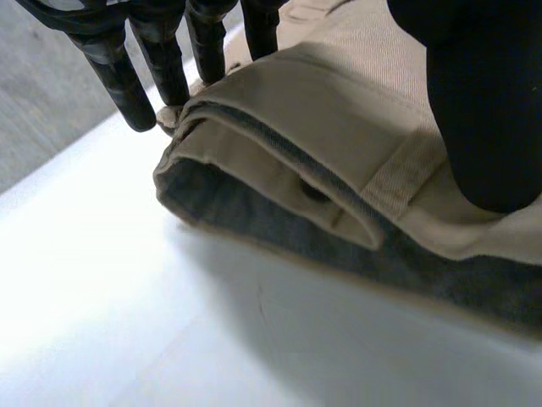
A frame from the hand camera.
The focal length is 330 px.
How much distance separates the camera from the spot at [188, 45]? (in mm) 647 mm
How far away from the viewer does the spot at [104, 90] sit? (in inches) 22.8 in
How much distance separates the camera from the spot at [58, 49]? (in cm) 52.5 cm
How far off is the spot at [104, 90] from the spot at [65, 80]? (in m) 0.059 m
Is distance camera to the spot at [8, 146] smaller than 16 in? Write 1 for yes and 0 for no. 0
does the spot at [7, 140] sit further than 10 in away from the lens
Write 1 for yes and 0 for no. 1
